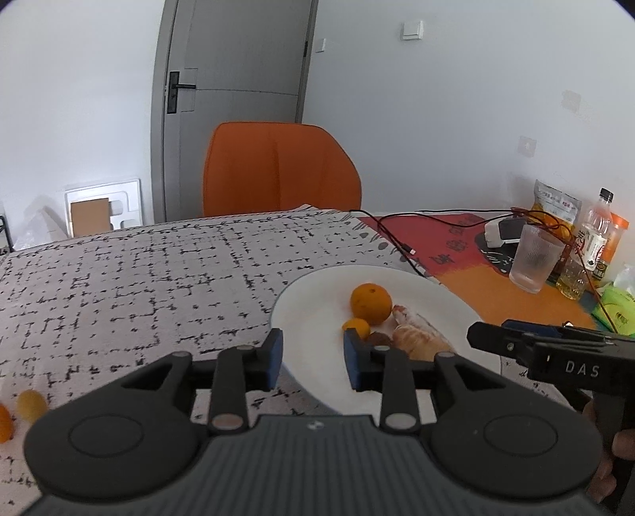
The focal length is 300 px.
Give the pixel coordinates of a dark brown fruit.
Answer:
(378, 339)

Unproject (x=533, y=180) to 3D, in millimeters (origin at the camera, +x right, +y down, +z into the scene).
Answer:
(590, -230, 615)

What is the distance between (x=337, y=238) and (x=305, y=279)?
0.633ft

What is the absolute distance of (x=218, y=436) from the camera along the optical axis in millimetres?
55

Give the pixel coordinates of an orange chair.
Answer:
(277,170)

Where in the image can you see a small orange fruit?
(357, 325)

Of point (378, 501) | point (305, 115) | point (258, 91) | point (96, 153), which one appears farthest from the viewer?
point (305, 115)

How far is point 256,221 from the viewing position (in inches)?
19.27

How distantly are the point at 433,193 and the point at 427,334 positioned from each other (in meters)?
0.836

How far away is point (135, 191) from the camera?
1.353 meters

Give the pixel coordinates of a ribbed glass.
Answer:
(533,260)

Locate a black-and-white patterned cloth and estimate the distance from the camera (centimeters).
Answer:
[139, 278], 30.3 centimeters

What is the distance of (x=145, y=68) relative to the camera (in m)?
1.071

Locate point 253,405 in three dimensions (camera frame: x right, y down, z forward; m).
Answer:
(-0.045, 0.103, 0.197)

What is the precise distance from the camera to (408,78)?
0.913m

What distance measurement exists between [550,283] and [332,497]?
0.640 m

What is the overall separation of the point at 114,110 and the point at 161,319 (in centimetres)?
148.8

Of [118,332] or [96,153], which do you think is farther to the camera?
[96,153]

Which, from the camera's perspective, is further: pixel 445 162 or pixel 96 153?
pixel 96 153

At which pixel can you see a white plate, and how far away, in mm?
(317, 301), 282 mm

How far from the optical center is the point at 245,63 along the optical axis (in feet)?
4.306

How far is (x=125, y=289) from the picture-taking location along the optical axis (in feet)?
0.918

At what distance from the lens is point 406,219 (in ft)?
2.080
